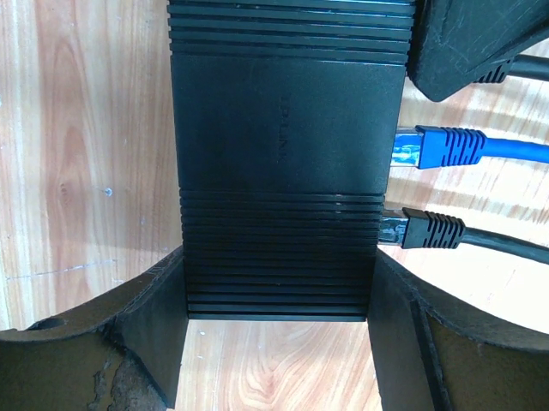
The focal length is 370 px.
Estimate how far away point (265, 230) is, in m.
0.120
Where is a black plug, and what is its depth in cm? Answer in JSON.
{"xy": [428, 229], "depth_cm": 13.3}
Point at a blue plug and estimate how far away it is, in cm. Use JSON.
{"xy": [438, 147], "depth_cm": 12.2}
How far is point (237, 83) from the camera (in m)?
0.103
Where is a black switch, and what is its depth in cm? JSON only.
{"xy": [282, 154], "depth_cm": 11.1}
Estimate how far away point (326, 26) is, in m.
0.098
